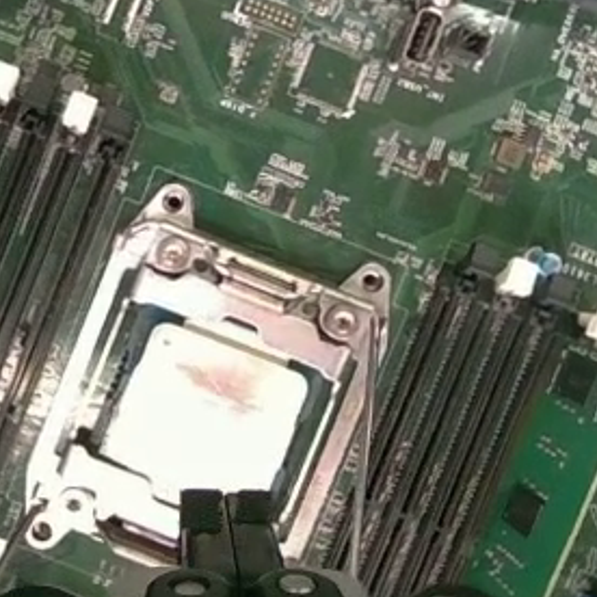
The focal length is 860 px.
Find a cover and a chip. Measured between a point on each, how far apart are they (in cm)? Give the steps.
Cover: pixel (247, 282), depth: about 21.9 cm
Chip: pixel (204, 405), depth: about 21.7 cm
Offset across the image: about 3.3 cm
Depth offset = 21.9 - 21.7 = 0.2 cm
Distance = sqrt(offset across the image^2 + depth offset^2) = sqrt(3.3^2 + 0.2^2) = 3.3 cm
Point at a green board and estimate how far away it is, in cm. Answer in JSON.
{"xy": [355, 81], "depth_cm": 22.4}
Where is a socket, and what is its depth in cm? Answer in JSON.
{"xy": [70, 446], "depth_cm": 21.9}
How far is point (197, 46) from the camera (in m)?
0.224
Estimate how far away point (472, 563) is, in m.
0.218
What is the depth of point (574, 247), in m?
0.224
